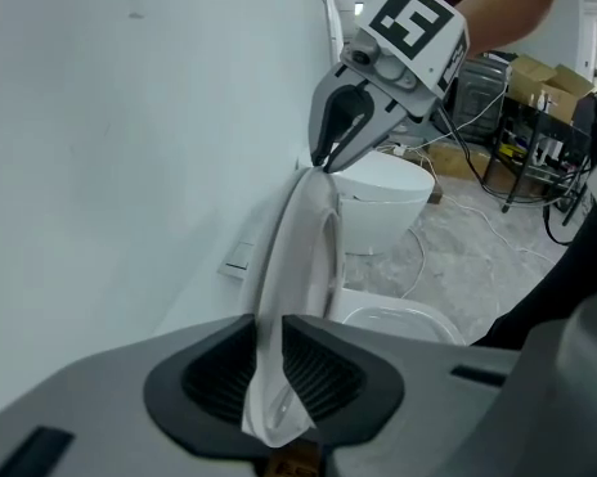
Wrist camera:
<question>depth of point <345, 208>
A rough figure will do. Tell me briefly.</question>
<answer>Maybe 85 cm.</answer>
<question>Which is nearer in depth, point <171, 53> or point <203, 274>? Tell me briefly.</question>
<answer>It looks like point <171, 53> is nearer.</answer>
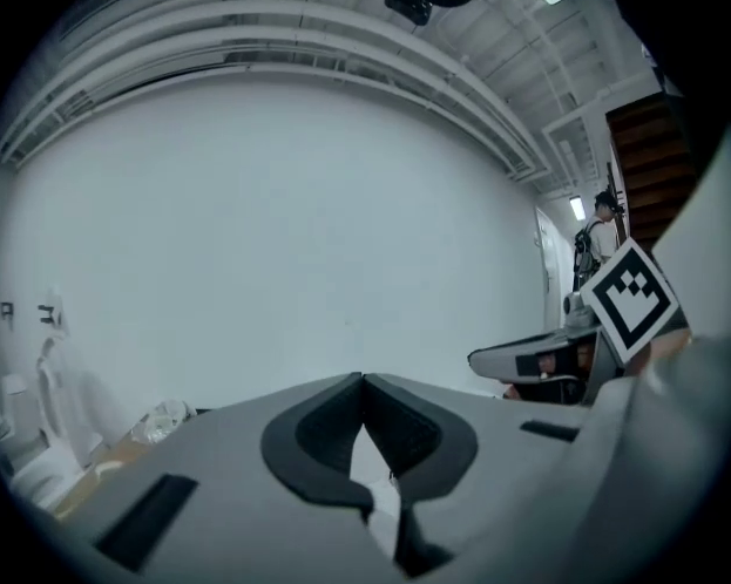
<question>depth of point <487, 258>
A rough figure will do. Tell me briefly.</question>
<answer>Maybe 121 cm.</answer>
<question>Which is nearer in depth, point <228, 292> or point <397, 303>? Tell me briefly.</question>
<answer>It looks like point <228, 292> is nearer.</answer>
